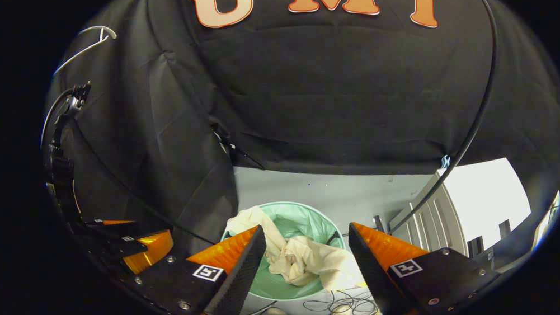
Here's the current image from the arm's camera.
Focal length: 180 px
Looking at this photo, what's the depth of the surface at (400, 175) (centimeters)? -> 106.8
How far off is the surface at (153, 154) from whoever took this picture (centimeters)? -> 69.1
depth check: the surface at (216, 229) vs the surface at (323, 34), which is farther -> surface at (216, 229)
Depth reading at the surface at (323, 178) (centimeters)? -> 118.6
Distance of the surface at (226, 55) from the lens (centimeters)? -> 67.4
I want to know how far the surface at (320, 194) is from the camera. In centimeters, please. -> 110.5
